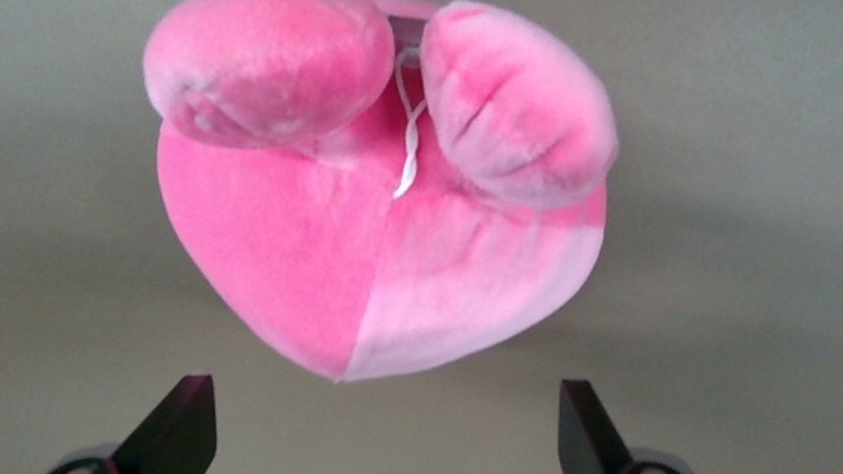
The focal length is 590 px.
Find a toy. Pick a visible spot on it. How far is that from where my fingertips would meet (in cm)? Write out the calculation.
Where the fingertips would meet: pixel (393, 394), depth ~ 16.4 cm
Toy: pixel (386, 190), depth ~ 16.4 cm
Ahead = object depth - fingertip depth = 16.4 - 16.4 = 0.0 cm
Right of the fingertips ~ -0.2 cm
Down from the fingertips ~ -5.7 cm
Distance = sqrt(ahead**2 + right**2 + down**2) = sqrt(0.0**2 + (-0.2)**2 + (-5.7)**2) = 5.7 cm
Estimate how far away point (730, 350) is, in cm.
31.9
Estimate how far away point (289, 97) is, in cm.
12.3
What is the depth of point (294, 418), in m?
0.335
